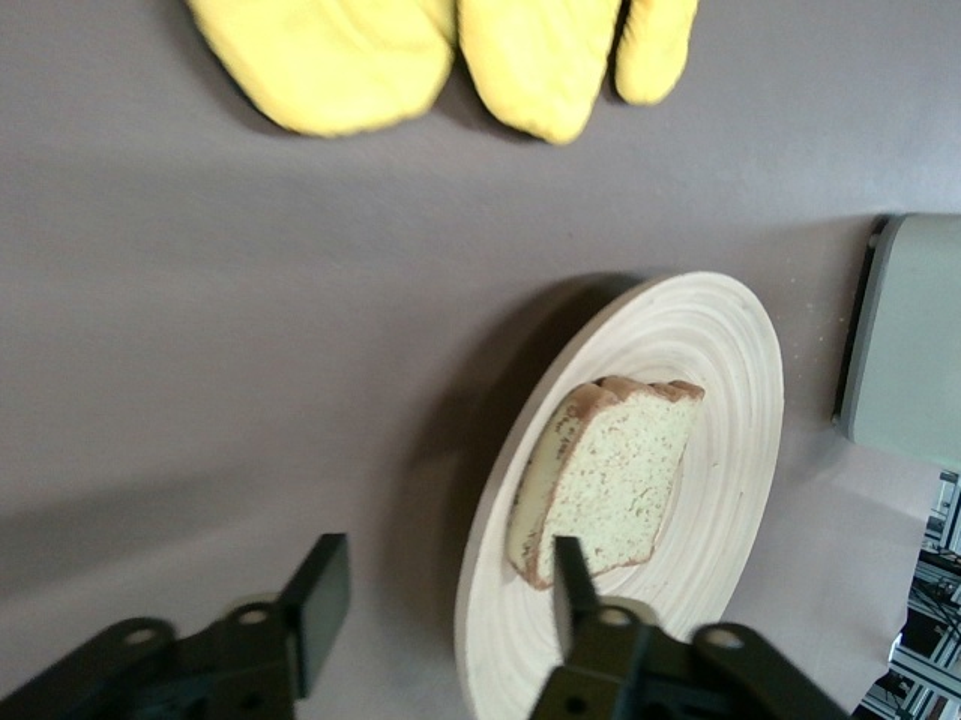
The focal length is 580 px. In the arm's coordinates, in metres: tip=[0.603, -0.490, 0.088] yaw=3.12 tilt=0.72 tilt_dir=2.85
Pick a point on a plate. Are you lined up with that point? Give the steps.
Plate: pixel (698, 329)
Where the gripper would land if lowered straight down: (314, 481)
Error right in the image ≈ 0.223 m
Error up in the image ≈ 0.033 m
Image right, in the arm's axes = (cos(yaw), sin(yaw)) = (cos(3.12), sin(3.12)) = (-1.000, 0.022)
Image up, in the arm's axes = (-sin(yaw), cos(yaw)) = (-0.022, -1.000)
Move = error right * image right + error up * image up = 0.223 * (-1.000, 0.022) + 0.033 * (-0.022, -1.000) = (-0.224, -0.028) m
Goal = tip + move = (0.603, -0.490) + (-0.224, -0.028) = (0.379, -0.518) m
Distance to move = sqrt((-0.224)^2 + (-0.028)^2) = 0.226 m
Lined up (within 0.02 m)? 0.226 >= 0.02, so no
